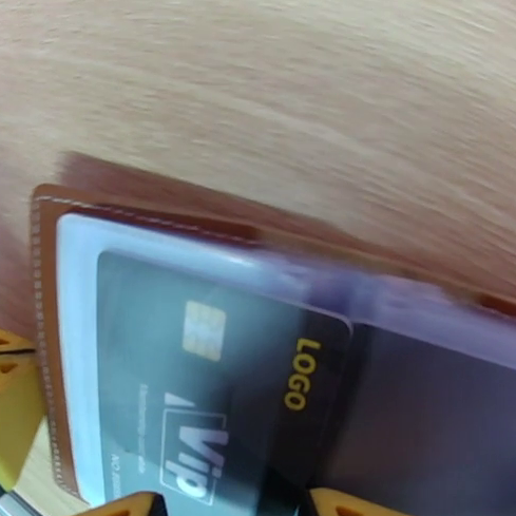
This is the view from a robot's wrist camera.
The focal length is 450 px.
In which direction and by how much should the end effector translate sideways to align with the card holder seen at 192,212?
About 1.0 cm left, I think.
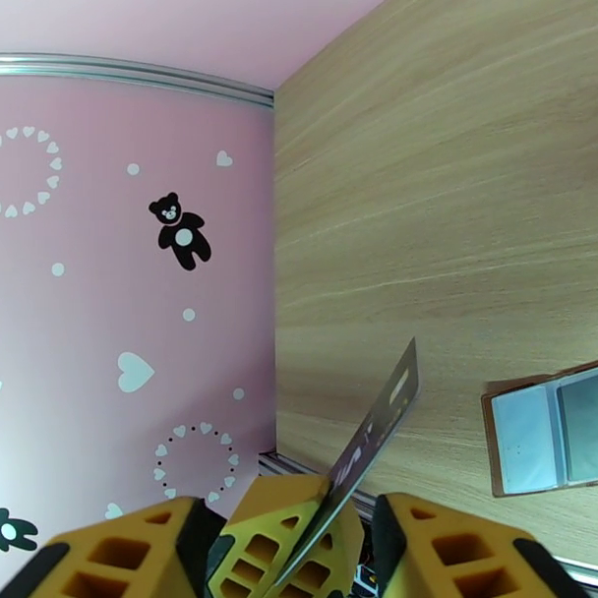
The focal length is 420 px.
In which direction and by how much should the end effector translate sideways to align with the card holder seen at 568,428?
About 23.4 cm right, I think.
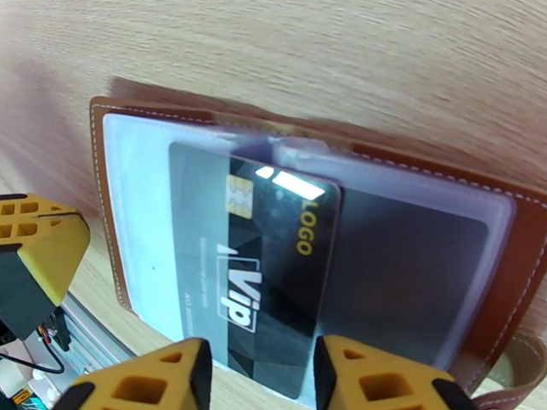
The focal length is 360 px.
In which direction and by how much should the end effector translate sideways to align with the card holder seen at 526,217?
About 5.8 cm right, I think.
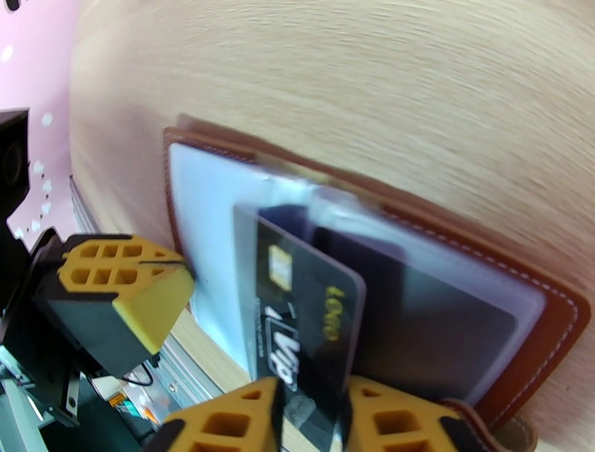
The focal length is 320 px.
In which direction and by how much should the end effector translate sideways to align with the dark credit card seen at 311,297?
About 0.2 cm left, I think.
